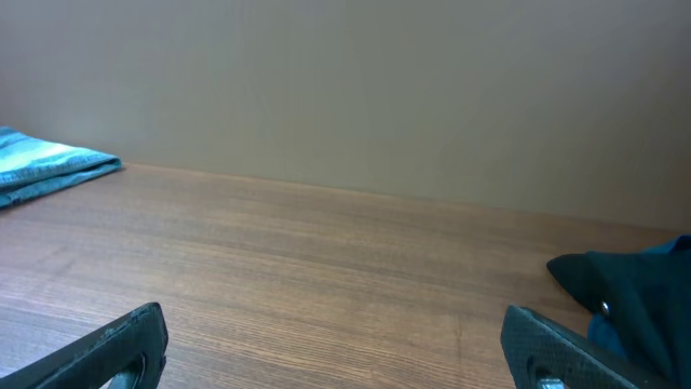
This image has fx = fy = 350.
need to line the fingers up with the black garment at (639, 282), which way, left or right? Right
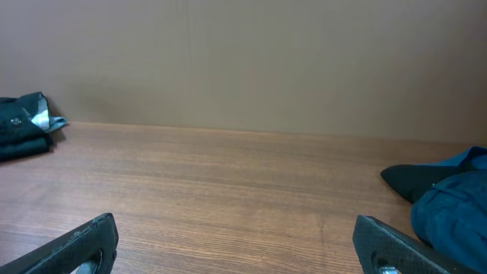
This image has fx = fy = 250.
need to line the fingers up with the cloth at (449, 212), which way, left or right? Right
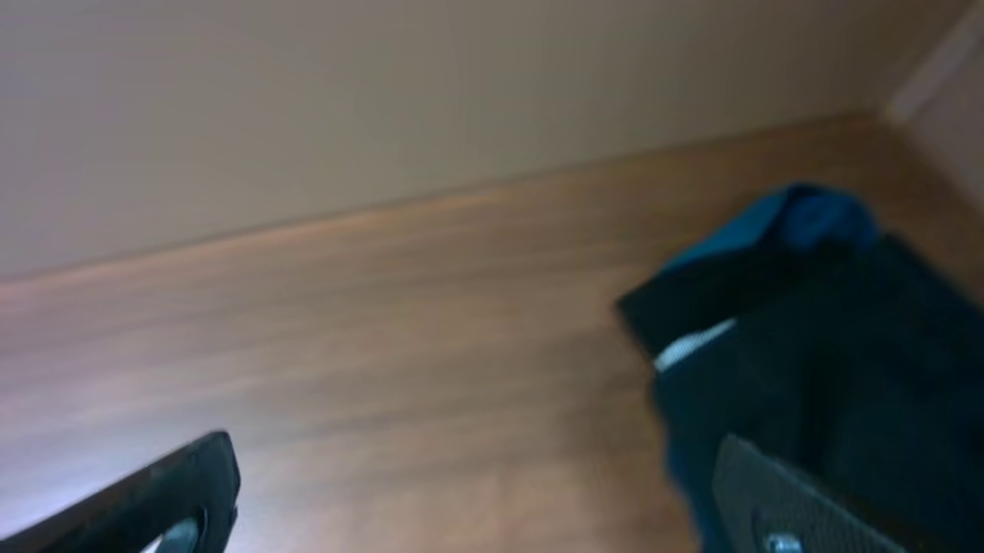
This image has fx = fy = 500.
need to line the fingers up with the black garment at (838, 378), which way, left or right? Right
